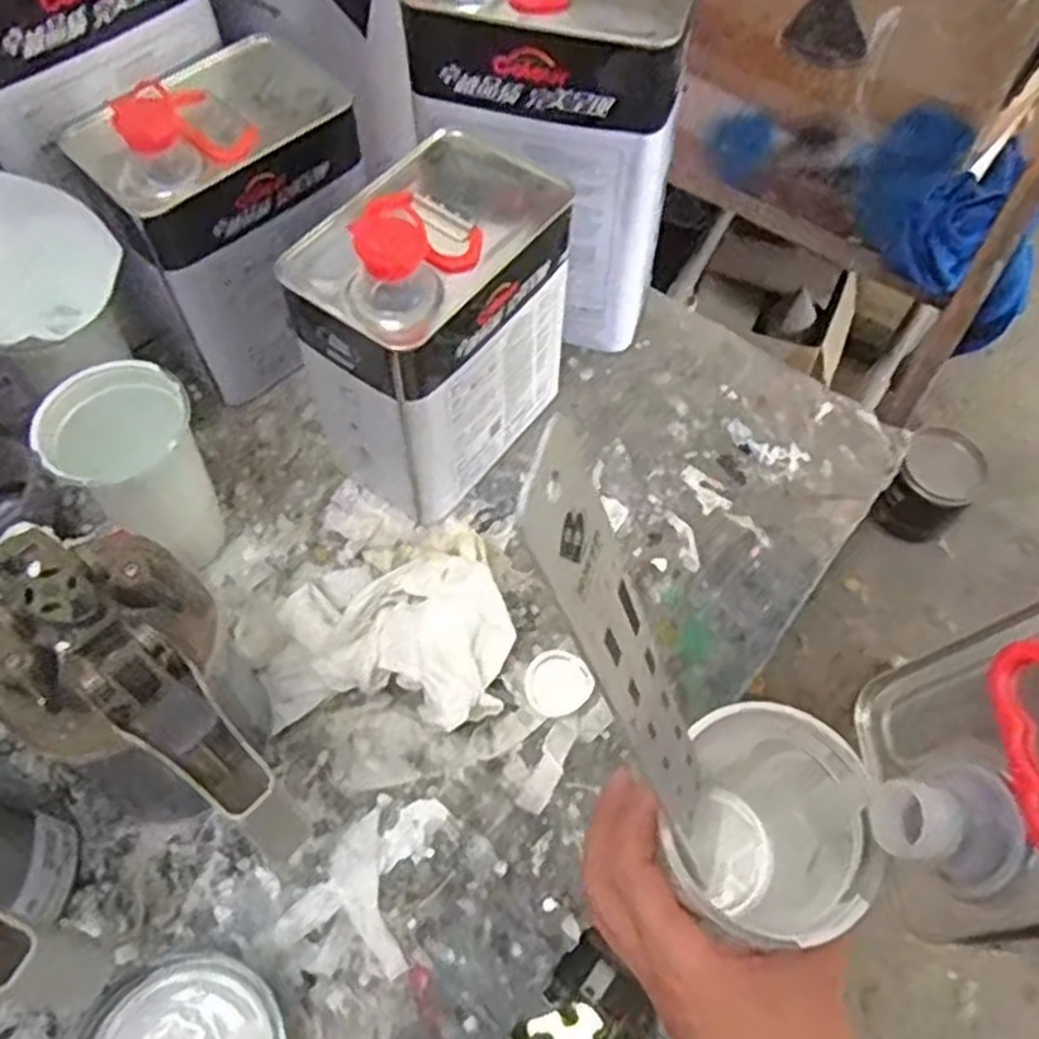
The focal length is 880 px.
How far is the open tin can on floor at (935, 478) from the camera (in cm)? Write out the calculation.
Endpoints: (962, 435), (902, 541)
Actual size ≈ 20.9 cm
Size in pixels = √((962 - 902)² + (541 - 435)²) = 122 px
Depth = focal length · actual size / size in pixels = 880 · 20.9 / 122 = 150.8 cm
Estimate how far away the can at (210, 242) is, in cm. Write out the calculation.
Endpoints: (128, 90), (290, 374)
Actual size ≈ 23.1 cm
Size in pixels = √((290 - 128)² + (374 - 90)²) = 327 px
Depth = focal length · actual size / size in pixels = 880 · 23.1 / 327 = 62.2 cm
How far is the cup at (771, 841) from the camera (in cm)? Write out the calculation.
Endpoints: (771, 702), (771, 951)
Actual size ≈ 10.4 cm
Size in pixels = 951 - 702 = 249 px
Depth = focal length · actual size / size in pixels = 880 · 10.4 / 249 = 36.8 cm
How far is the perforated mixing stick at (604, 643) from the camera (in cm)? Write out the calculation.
Endpoints: (540, 437), (701, 884)
Actual size ≈ 14.7 cm
Size in pixels = √((701 - 540)² + (884 - 437)²) = 475 px
Depth = focal length · actual size / size in pixels = 880 · 14.7 / 475 = 27.2 cm
